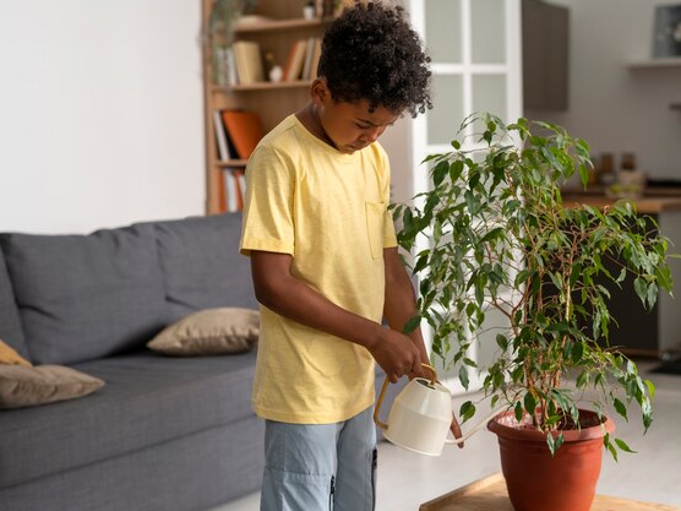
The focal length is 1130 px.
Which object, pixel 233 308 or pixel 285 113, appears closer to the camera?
pixel 233 308

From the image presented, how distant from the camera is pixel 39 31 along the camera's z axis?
4.27m

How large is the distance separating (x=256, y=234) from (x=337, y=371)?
0.26 meters

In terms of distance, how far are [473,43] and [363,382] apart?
3116mm

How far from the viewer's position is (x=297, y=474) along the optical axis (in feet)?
5.80

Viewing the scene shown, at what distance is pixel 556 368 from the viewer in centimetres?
199

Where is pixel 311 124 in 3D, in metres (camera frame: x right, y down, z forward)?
(-0.05, -0.21, 1.81)

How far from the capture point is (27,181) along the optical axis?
420 centimetres

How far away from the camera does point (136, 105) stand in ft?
15.5

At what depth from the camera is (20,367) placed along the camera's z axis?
2965mm

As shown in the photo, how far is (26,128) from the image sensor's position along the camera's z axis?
4198 millimetres

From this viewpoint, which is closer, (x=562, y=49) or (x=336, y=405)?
(x=336, y=405)

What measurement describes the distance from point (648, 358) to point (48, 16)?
315cm

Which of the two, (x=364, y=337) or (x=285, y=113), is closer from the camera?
(x=364, y=337)

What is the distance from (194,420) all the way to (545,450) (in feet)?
4.56

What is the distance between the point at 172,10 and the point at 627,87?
161 inches

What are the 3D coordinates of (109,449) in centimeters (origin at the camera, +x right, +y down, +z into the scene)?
(-59, 50, 289)

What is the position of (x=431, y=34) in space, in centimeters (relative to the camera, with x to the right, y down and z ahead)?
(37, -89, 457)

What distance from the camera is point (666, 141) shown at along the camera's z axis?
7822 millimetres

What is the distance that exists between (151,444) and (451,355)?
5.38ft

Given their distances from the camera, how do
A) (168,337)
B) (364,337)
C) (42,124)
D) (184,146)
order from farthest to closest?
(184,146), (42,124), (168,337), (364,337)

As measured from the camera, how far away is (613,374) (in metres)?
1.93

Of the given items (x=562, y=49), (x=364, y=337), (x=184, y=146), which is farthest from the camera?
(x=562, y=49)
